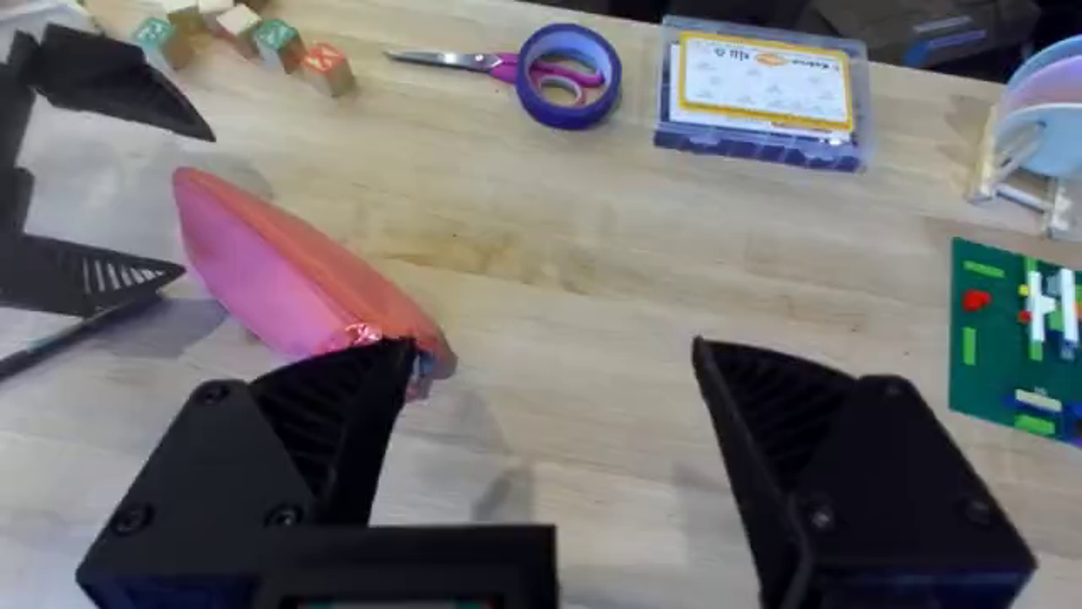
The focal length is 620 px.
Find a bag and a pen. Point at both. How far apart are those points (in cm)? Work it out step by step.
Bag: at (289, 278), depth ~ 41.0 cm
Pen: at (68, 339), depth ~ 46.6 cm
Gap in the image plane ~ 19.6 cm
Depth gap = 46.6 - 41.0 = 5.6 cm
Straight-line distance = sqrt(gap in the image plane**2 + depth gap**2) = sqrt(19.6**2 + 5.6**2) = 20.4 cm
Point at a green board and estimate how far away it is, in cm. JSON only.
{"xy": [1015, 339], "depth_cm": 50.9}
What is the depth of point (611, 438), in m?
0.46
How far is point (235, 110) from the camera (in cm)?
56.1
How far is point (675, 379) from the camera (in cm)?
48.4
